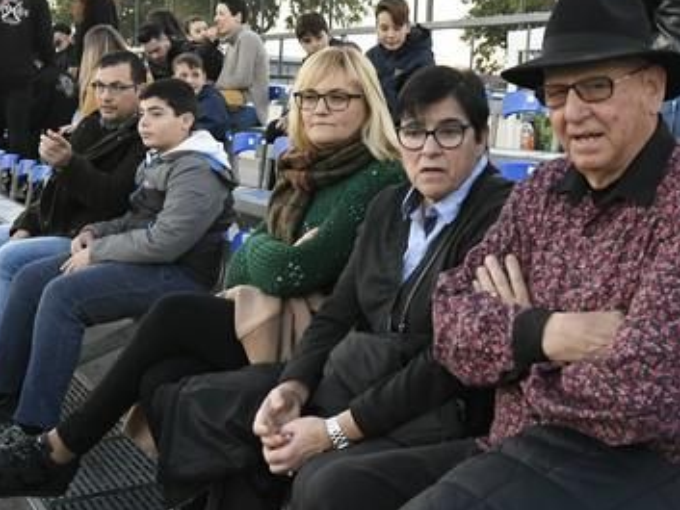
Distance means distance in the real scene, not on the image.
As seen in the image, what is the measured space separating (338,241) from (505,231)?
3.33ft

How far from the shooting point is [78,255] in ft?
13.5

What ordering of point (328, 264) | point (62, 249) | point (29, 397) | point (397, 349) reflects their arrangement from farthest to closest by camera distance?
point (62, 249), point (29, 397), point (328, 264), point (397, 349)

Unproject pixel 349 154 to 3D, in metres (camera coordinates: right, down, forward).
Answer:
(0.03, -0.30, 3.21)

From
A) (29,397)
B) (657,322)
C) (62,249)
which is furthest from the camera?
(62,249)

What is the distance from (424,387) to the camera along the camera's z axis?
93.3 inches

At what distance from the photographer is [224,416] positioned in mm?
2709

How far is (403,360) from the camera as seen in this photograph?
2507 millimetres

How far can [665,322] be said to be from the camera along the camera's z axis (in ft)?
5.61

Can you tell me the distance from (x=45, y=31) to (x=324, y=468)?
719cm

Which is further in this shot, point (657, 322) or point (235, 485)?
point (235, 485)

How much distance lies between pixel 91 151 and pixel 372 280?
249 cm

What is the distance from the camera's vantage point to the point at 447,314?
6.80 ft

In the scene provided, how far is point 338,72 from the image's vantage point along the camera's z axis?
3.26m

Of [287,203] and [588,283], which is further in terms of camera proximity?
[287,203]

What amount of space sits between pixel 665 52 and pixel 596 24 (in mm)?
143

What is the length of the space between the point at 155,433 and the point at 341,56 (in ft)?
4.04

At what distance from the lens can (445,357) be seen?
2066 millimetres

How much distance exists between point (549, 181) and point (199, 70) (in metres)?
5.20

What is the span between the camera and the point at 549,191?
81.5 inches

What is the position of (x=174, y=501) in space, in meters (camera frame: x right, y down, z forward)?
(-0.40, 0.60, 2.74)

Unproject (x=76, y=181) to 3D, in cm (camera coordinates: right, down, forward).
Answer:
(-110, -31, 466)
